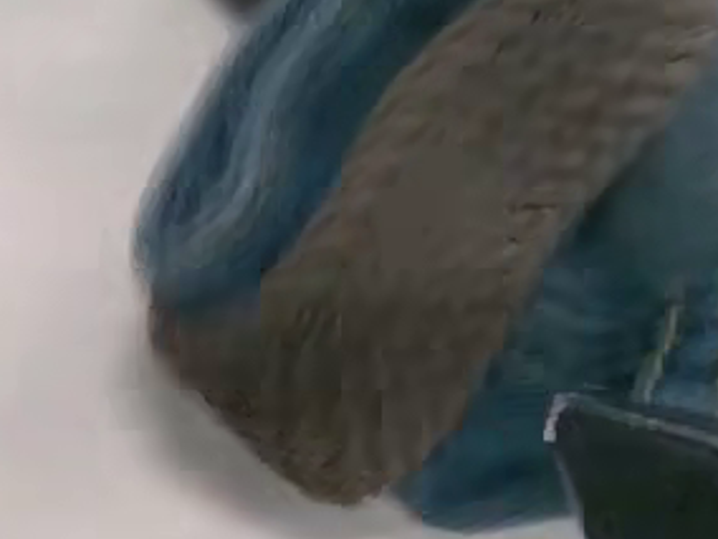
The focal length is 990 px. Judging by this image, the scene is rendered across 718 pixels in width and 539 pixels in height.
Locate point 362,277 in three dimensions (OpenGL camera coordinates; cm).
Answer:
(0.0, -0.1, -10.2)

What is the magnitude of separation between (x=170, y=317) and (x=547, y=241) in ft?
0.129

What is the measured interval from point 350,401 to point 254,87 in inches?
1.37

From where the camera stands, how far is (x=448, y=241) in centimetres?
10.4

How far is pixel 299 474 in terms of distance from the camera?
103 millimetres

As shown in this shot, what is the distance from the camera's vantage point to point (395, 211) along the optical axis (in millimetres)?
102

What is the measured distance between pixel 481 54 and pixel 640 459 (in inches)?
1.59

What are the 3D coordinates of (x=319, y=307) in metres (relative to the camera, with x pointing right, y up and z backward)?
(-0.004, -0.004, -0.102)

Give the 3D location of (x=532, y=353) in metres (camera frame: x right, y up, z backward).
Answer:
(0.019, -0.009, -0.114)

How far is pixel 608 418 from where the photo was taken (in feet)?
0.323

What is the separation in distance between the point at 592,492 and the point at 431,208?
1.24 inches

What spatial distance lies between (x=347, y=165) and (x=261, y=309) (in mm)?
17

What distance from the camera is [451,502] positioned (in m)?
0.116

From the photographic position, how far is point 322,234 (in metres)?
0.102

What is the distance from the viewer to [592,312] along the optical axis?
0.117 m

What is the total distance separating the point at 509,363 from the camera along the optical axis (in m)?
0.113

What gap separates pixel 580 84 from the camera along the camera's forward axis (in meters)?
0.103

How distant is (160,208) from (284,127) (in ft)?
0.052
